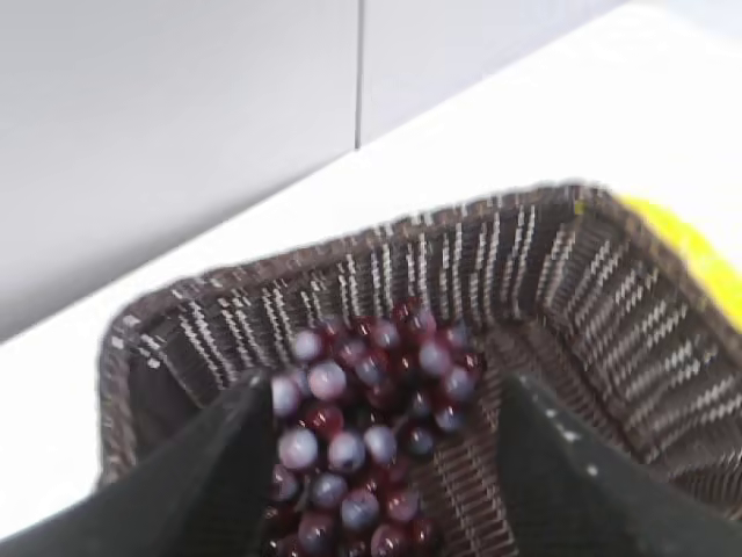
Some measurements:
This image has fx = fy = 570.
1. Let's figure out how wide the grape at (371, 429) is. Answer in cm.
approximately 1.6 centimeters
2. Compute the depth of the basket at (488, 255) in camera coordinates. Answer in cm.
approximately 36.4 centimeters
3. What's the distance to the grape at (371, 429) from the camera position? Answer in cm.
approximately 34.0 centimeters
